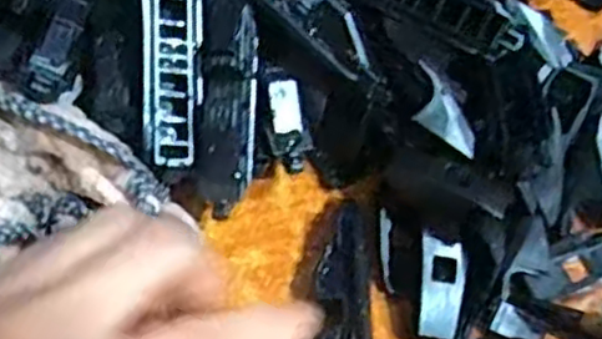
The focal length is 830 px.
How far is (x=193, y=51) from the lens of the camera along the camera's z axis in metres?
0.284

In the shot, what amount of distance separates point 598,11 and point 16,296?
282mm

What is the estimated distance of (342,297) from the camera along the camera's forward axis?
0.894ft

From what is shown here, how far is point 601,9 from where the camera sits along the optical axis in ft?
1.198

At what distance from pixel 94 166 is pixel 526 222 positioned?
145 millimetres

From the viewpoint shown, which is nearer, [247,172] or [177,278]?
[177,278]

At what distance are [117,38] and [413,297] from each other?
135 millimetres

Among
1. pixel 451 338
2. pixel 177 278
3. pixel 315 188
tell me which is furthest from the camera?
pixel 315 188

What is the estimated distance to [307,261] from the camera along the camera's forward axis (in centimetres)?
29.1

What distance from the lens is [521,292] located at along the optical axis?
285mm

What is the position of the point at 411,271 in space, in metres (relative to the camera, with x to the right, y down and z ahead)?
(0.038, 0.034, 0.279)

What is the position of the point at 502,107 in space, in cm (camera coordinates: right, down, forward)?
(7.1, -2.2, 28.9)

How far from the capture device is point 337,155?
0.310m

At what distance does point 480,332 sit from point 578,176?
0.213 feet

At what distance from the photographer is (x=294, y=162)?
0.961ft

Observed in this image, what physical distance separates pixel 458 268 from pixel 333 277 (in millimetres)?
42

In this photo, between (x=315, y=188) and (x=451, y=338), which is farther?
(x=315, y=188)

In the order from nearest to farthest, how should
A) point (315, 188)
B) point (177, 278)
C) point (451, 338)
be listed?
point (177, 278), point (451, 338), point (315, 188)

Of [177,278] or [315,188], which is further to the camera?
[315,188]

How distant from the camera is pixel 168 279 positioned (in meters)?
0.206

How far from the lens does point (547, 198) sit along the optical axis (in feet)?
0.931

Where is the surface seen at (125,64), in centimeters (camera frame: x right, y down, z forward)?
(-6.0, -3.6, 28.5)
